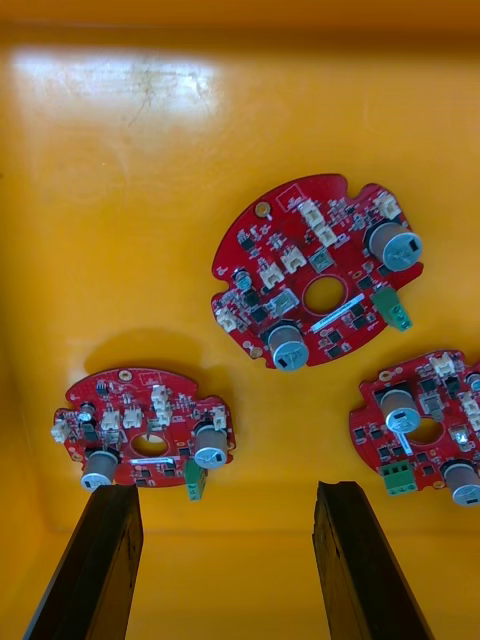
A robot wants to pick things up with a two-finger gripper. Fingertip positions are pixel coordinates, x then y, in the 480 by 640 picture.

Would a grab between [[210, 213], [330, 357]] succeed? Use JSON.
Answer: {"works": true}

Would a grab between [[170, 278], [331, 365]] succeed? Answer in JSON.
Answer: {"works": true}

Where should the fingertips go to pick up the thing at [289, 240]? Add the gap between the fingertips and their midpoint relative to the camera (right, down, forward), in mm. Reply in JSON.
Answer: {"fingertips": [[199, 218], [294, 373]], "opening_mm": 89, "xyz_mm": [9, -4, 181]}

